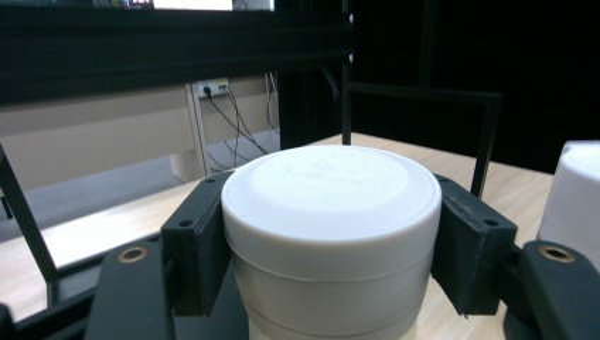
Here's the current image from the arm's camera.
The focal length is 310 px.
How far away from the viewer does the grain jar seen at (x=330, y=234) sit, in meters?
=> 0.064 meters
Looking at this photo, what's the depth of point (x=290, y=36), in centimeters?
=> 31.2 centimeters
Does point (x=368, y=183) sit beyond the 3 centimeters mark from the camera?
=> Yes
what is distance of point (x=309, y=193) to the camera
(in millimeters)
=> 80 millimeters
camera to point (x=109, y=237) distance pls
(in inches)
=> 12.3 inches
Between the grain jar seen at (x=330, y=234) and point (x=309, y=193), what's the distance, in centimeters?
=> 1.8 centimeters
